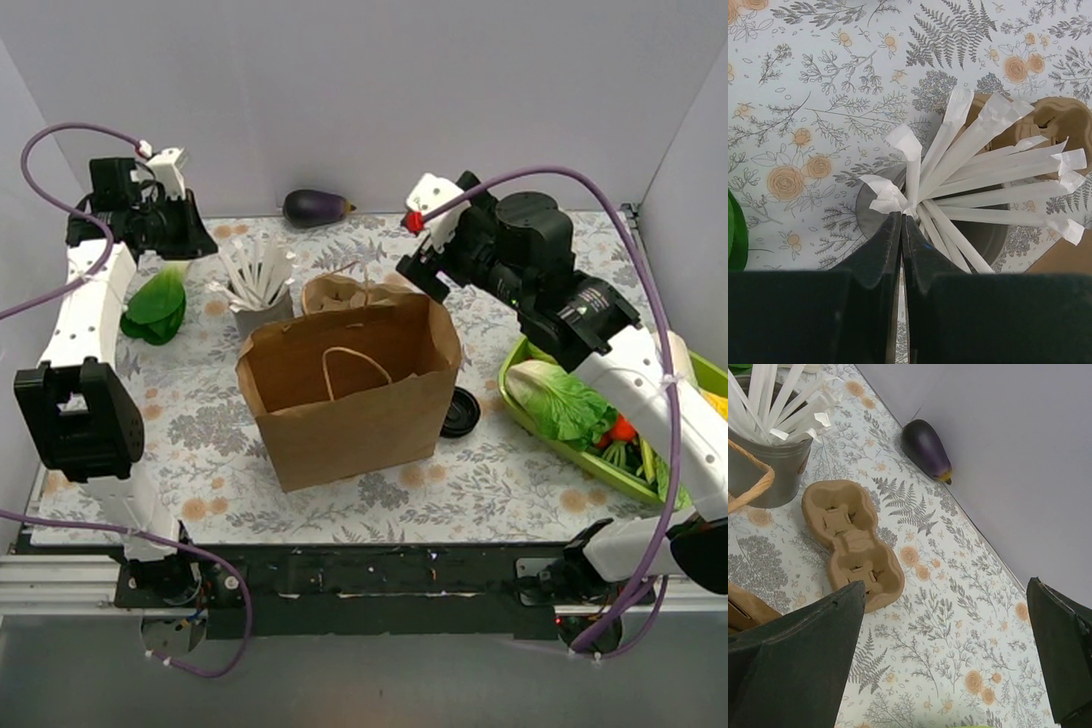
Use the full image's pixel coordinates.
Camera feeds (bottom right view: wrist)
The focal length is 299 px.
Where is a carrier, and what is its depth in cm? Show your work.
Pixel: (854, 542)
Edges: (825, 481), (880, 608)
Size in the image = √((880 - 825)² + (608 - 481)²) = 138 px
Actual size ≈ 21.5 cm
Depth = focal length · actual size / size in the image = 299 · 21.5 / 138 = 46.6 cm
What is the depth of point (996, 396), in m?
0.530
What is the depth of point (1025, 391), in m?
0.497
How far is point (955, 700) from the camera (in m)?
0.517
